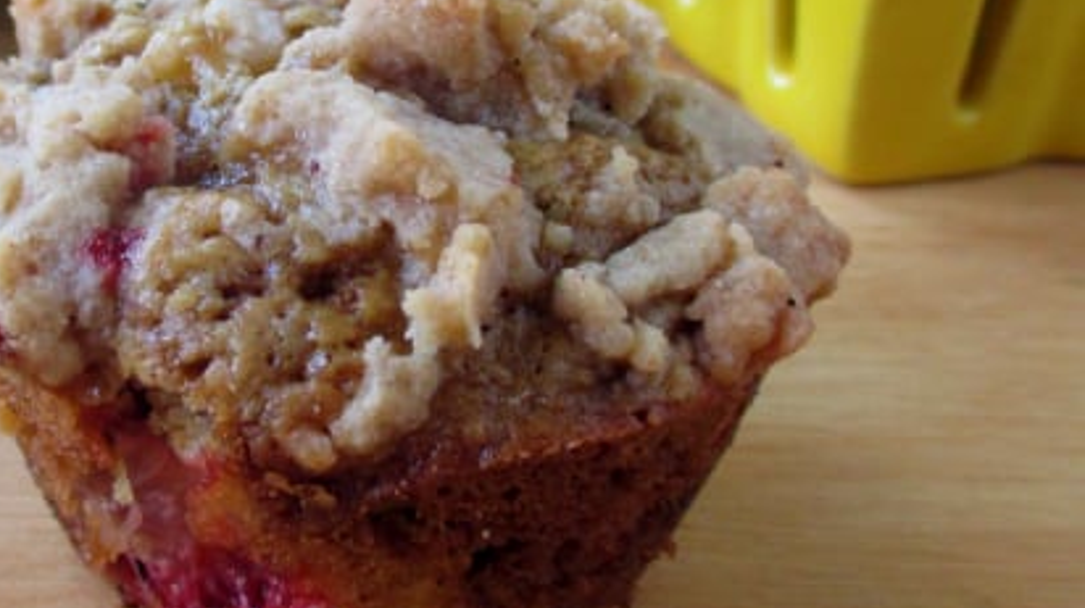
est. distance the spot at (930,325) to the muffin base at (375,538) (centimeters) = 9.5
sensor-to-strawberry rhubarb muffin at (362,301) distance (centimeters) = 20.0
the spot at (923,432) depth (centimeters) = 25.5
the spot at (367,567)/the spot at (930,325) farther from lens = spot at (930,325)
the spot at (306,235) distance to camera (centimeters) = 20.3
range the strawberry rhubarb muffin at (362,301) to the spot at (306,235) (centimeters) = 0.7
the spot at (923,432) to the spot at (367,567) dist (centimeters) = 7.4
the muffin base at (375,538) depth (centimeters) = 20.6
